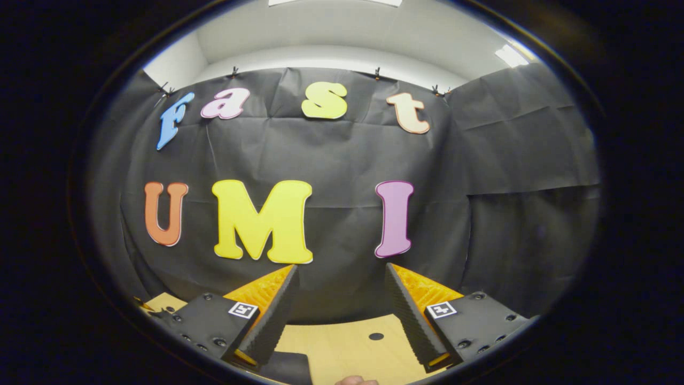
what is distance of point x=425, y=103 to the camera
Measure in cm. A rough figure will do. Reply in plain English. The camera is 79 cm from point x=425, y=103.
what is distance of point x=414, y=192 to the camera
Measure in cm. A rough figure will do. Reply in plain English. The camera is 66 cm from point x=414, y=192.
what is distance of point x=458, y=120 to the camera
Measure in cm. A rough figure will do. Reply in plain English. The camera is 75 cm from point x=458, y=120.
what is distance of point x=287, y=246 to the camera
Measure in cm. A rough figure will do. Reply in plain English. The camera is 51 cm from point x=287, y=246.
